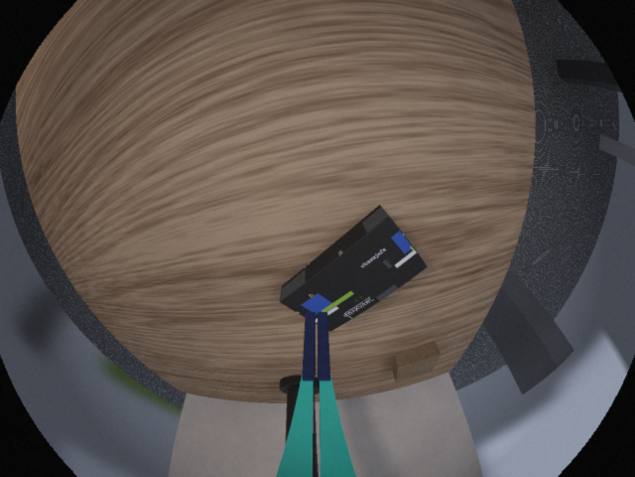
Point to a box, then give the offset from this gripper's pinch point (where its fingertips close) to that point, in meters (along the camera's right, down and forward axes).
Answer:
(354, 271), offset (0.034, -0.015, 0.072)

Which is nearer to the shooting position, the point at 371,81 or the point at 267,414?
the point at 371,81

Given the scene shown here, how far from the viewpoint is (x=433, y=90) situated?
130mm

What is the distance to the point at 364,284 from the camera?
0.196 meters

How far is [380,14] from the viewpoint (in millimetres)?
95

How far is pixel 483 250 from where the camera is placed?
0.217 metres

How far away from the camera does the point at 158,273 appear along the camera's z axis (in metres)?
0.216

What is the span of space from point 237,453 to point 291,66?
0.812 metres

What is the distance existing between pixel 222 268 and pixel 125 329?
1.232ft

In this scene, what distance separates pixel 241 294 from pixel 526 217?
164.6 cm

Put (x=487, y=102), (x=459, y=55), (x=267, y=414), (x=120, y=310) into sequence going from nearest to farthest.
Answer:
(x=459, y=55)
(x=487, y=102)
(x=120, y=310)
(x=267, y=414)

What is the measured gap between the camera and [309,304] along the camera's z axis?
0.207 meters

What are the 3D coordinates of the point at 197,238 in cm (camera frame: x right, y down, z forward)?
(-12.3, -0.1, 19.3)

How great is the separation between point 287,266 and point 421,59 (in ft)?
0.776

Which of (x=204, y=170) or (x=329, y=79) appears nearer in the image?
(x=329, y=79)

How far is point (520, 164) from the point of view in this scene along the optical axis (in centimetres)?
15.7

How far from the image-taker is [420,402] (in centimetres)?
41.6

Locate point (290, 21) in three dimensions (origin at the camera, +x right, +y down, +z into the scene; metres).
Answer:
(-0.021, -0.169, 0.100)
